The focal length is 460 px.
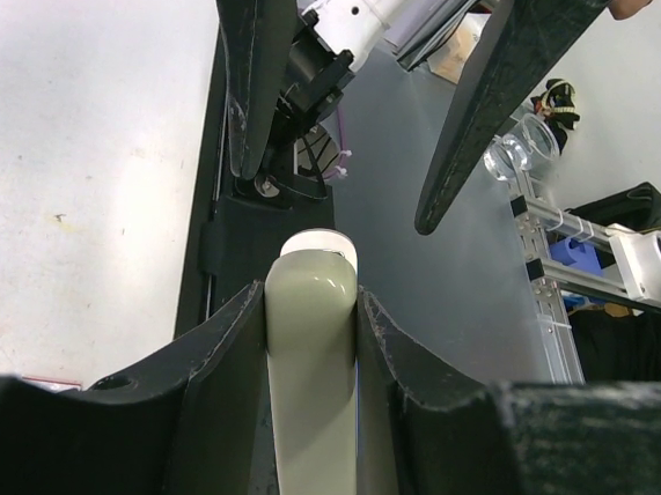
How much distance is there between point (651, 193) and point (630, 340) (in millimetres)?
1266

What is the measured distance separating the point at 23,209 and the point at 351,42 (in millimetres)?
310

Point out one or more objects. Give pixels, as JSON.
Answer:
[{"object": "stapler", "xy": [317, 381]}]

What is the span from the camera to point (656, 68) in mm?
2168

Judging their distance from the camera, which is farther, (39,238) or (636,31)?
(636,31)

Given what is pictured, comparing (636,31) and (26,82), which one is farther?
(636,31)

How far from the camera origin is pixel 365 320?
0.121 m

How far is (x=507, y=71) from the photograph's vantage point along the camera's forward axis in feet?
0.369

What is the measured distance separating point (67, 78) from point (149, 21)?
0.133 m

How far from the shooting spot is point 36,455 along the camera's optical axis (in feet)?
0.099

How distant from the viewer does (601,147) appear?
231.3 cm

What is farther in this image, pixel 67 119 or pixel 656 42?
pixel 656 42

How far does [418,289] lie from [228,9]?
0.497 m

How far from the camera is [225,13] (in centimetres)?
11.4

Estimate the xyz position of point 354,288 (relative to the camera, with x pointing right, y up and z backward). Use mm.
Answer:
(7, -12, -137)

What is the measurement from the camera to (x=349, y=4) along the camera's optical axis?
0.395 metres

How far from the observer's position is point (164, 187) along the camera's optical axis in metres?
0.435

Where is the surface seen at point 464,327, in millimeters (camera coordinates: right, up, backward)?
(175, -105, -596)
